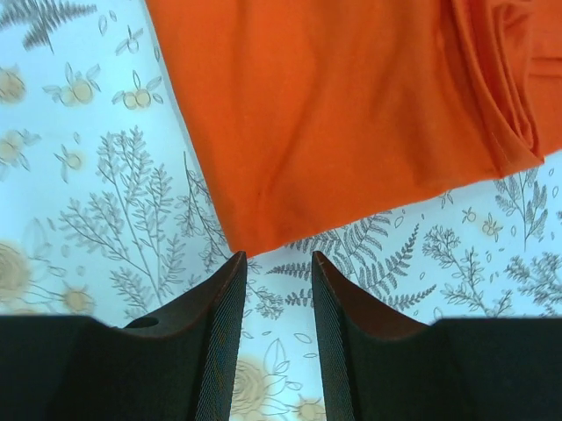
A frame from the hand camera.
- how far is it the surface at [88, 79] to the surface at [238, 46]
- They're about 9.4 centimetres apart.
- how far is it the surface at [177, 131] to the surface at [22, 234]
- They're about 11.9 centimetres apart.
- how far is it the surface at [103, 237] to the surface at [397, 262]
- They're about 19.0 centimetres apart.
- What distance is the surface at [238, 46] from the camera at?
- It's roughly 19.7 centimetres from the lens.
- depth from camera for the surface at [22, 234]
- Maybe 21.6 centimetres.
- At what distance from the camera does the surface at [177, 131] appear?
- That's 21.3 centimetres.
